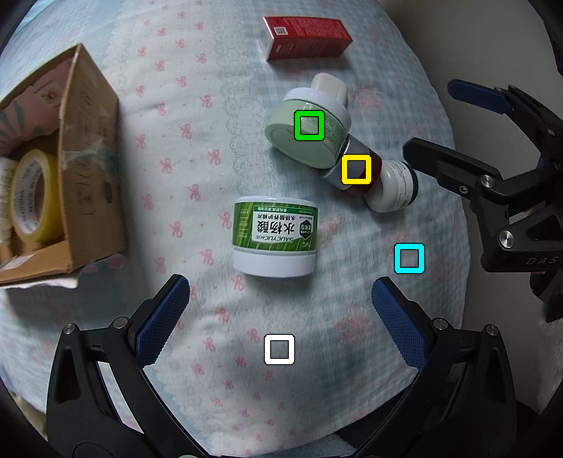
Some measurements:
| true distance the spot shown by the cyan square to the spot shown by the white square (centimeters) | 19.5 |
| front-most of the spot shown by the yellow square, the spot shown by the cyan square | spot shown by the yellow square |
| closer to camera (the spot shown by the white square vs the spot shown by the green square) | spot shown by the green square |
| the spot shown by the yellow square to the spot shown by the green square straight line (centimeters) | 6.0 |
